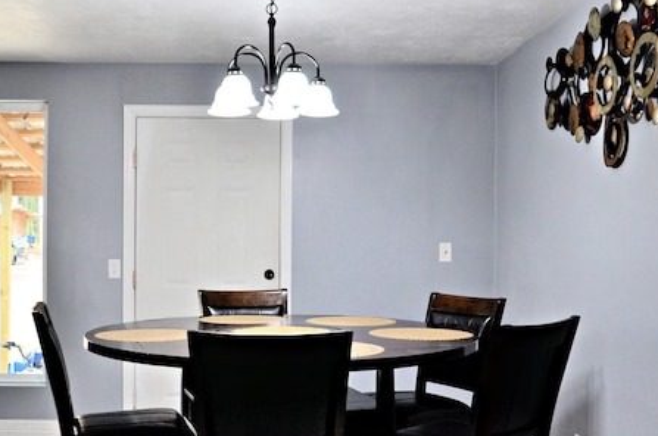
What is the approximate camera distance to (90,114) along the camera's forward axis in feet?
15.1

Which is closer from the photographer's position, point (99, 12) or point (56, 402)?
point (56, 402)

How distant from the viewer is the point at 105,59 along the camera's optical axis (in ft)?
14.9

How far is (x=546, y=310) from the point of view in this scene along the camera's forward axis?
3.93m

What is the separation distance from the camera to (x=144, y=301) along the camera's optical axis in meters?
4.60

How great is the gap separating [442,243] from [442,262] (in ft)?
0.37

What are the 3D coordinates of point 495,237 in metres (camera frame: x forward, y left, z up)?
(4.78, -0.97, -0.12)

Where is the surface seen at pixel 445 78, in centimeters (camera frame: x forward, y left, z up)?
(479, -67, 81)

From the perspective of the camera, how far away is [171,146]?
4649mm

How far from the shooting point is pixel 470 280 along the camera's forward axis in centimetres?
477

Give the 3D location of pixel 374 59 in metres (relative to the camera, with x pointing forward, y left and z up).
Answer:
(4.62, -0.26, 0.89)

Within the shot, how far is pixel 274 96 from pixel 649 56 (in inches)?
49.9

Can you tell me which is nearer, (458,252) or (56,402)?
(56,402)

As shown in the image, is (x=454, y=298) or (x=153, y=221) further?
(x=153, y=221)

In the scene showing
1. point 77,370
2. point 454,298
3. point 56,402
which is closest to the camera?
point 56,402

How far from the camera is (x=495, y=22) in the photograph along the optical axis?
385cm

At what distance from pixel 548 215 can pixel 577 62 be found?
0.78 m

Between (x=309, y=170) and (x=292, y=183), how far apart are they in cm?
13

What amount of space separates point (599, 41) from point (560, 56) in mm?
410

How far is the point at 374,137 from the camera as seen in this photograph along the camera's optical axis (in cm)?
475

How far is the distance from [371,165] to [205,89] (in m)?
1.06

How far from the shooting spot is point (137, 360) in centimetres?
230

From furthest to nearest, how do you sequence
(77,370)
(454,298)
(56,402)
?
(77,370)
(454,298)
(56,402)
